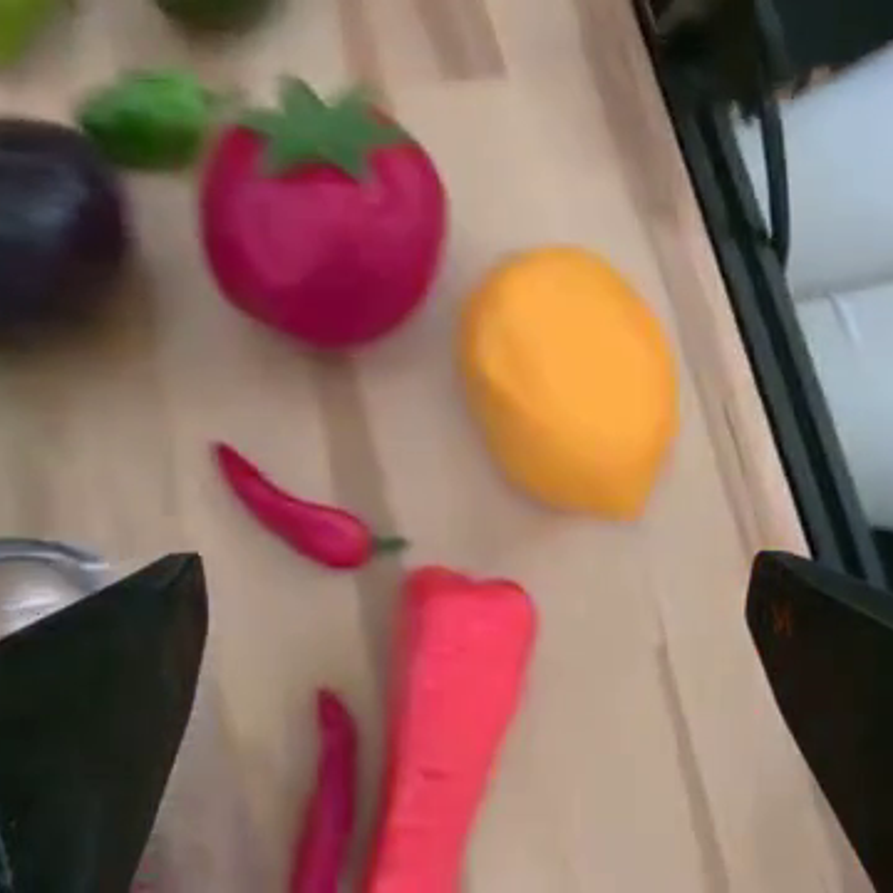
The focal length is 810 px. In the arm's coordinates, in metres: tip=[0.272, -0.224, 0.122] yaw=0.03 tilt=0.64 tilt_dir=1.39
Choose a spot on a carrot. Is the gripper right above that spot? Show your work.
Carrot: at (465, 646)
Spot straight below the gripper: (377, 641)
Gap right in the image ~ 0.019 m
Gap up in the image ~ -0.003 m
Image right, in the arm's axes = (cos(yaw), sin(yaw)) = (cos(0.03), sin(0.03)) = (1.000, 0.030)
Image up, in the arm's axes = (-sin(yaw), cos(yaw)) = (-0.030, 1.000)
Move = gap right * image right + gap up * image up = 0.019 * (1.000, 0.030) + (-0.003) * (-0.030, 1.000) = (0.019, -0.002) m
Target = tip + move = (0.272, -0.224) + (0.019, -0.002) = (0.291, -0.226) m
Length of the move = sqrt(0.019**2 + (-0.002)**2) = 0.019 m
Lined up (within 0.02 m)? 0.019 < 0.02, so yes
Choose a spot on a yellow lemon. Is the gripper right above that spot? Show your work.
Yellow lemon: at (564, 355)
Spot straight below the gripper: (377, 641)
Gap right in the image ~ 0.042 m
Gap up in the image ~ 0.068 m
Image right, in the arm's axes = (cos(yaw), sin(yaw)) = (cos(0.03), sin(0.03)) = (1.000, 0.030)
Image up, in the arm's axes = (-sin(yaw), cos(yaw)) = (-0.030, 1.000)
Move = gap right * image right + gap up * image up = 0.042 * (1.000, 0.030) + 0.068 * (-0.030, 1.000) = (0.040, 0.069) m
Target = tip + move = (0.272, -0.224) + (0.040, 0.069) = (0.312, -0.155) m
Length of the move = sqrt(0.040**2 + 0.069**2) = 0.080 m
Lined up (within 0.02 m)? 0.080 >= 0.02, so no
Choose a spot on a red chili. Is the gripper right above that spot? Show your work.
Red chili: at (323, 532)
Spot straight below the gripper: (377, 641)
Gap right in the image ~ -0.016 m
Gap up in the image ~ 0.029 m
Image right, in the arm's axes = (cos(yaw), sin(yaw)) = (cos(0.03), sin(0.03)) = (1.000, 0.030)
Image up, in the arm's axes = (-sin(yaw), cos(yaw)) = (-0.030, 1.000)
Move = gap right * image right + gap up * image up = -0.016 * (1.000, 0.030) + 0.029 * (-0.030, 1.000) = (-0.017, 0.029) m
Target = tip + move = (0.272, -0.224) + (-0.017, 0.029) = (0.255, -0.195) m
Length of the move = sqrt((-0.017)**2 + 0.029**2) = 0.034 m
Lined up (within 0.02 m)? 0.034 >= 0.02, so no
